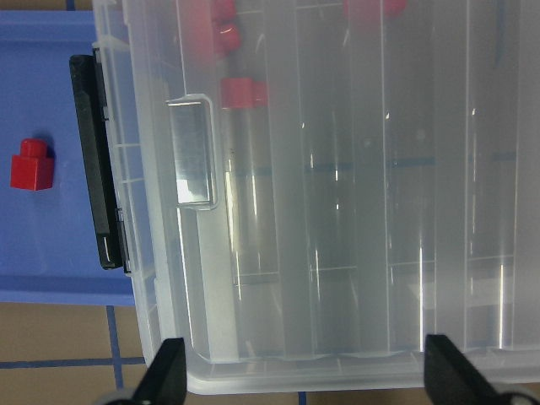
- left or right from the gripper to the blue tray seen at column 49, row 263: Left
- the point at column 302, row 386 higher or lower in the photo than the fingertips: Lower
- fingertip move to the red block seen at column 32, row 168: Left: 11.3 inches; up: 2.6 inches; forward: 11.4 inches
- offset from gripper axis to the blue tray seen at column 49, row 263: Left: 11.6 inches; down: 2.1 inches
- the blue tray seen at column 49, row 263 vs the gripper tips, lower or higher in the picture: Higher
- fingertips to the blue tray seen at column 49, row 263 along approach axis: 12.7 inches
